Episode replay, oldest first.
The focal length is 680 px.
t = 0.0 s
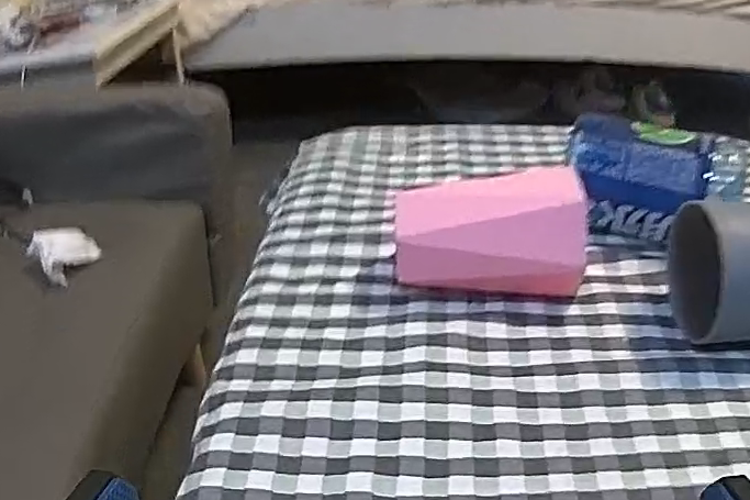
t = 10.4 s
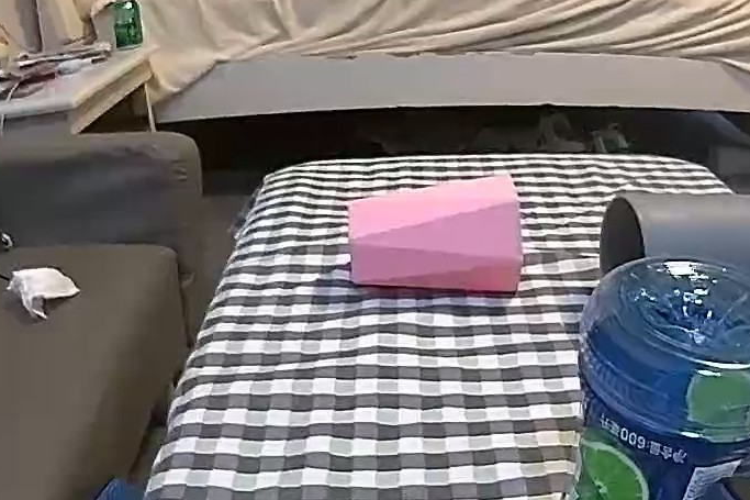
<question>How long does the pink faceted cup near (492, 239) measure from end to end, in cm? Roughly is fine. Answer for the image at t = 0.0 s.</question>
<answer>10</answer>
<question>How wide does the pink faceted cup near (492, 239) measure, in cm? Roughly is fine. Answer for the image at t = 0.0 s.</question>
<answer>6</answer>
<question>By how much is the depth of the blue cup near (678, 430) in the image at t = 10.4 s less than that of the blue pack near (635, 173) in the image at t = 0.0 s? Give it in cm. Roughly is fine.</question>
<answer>20</answer>
